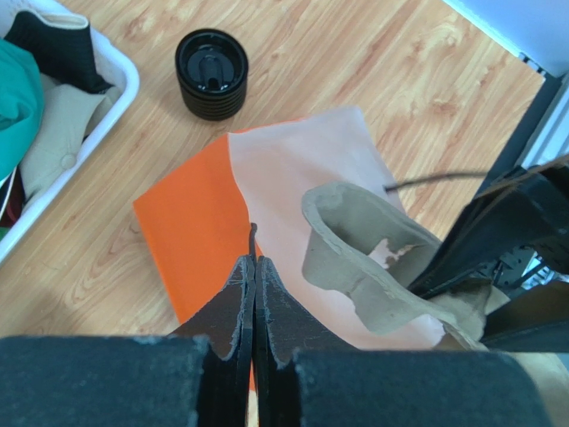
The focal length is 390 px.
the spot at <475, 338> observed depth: 20 cm
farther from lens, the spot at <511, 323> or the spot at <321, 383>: The spot at <511, 323>
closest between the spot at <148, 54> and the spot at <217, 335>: The spot at <217, 335>
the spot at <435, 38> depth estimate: 64 cm
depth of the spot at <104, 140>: 51 cm
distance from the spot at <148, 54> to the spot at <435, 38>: 45 cm
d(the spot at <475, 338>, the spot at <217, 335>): 17 cm
